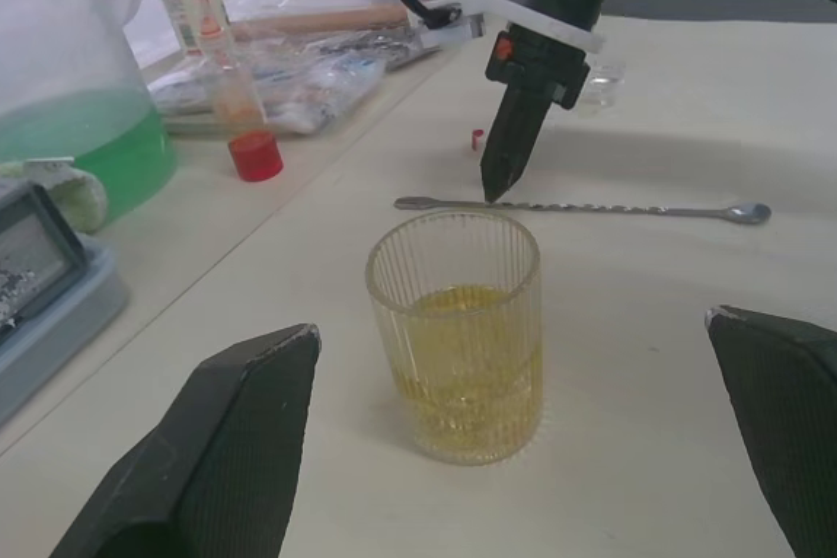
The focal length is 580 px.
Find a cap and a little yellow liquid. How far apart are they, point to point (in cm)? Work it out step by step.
Cap: pixel (255, 155), depth: about 44.8 cm
Little yellow liquid: pixel (472, 392), depth: about 22.5 cm
Gap across the image: about 21.8 cm
Depth gap = 44.8 - 22.5 = 22.3 cm
Distance = sqrt(gap across the image^2 + depth gap^2) = sqrt(21.8^2 + 22.3^2) = 31.2 cm
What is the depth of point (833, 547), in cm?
6.9
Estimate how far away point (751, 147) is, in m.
0.410
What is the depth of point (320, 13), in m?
0.667
